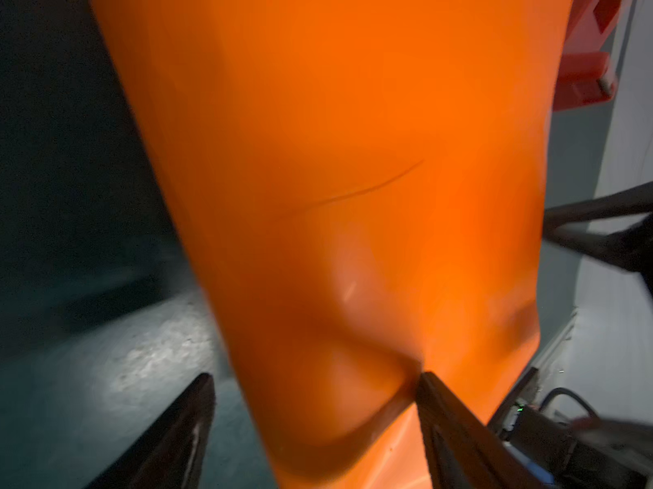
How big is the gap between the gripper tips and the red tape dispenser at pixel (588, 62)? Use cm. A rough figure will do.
around 25 centimeters

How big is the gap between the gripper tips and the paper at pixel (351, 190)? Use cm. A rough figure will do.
around 7 centimeters

